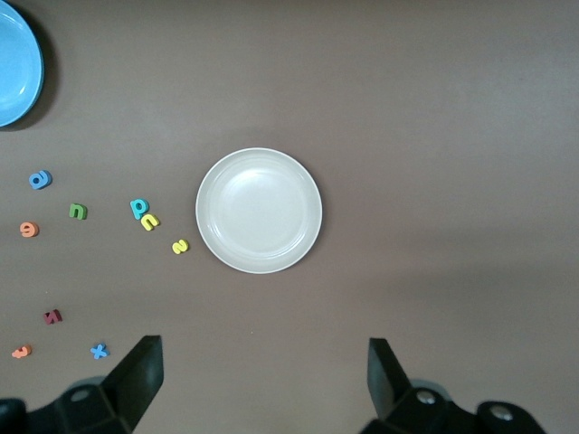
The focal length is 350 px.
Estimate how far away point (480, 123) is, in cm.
53.3
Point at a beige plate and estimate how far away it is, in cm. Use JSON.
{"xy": [258, 210], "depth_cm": 56.8}
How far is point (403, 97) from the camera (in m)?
0.533
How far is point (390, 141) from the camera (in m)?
0.544
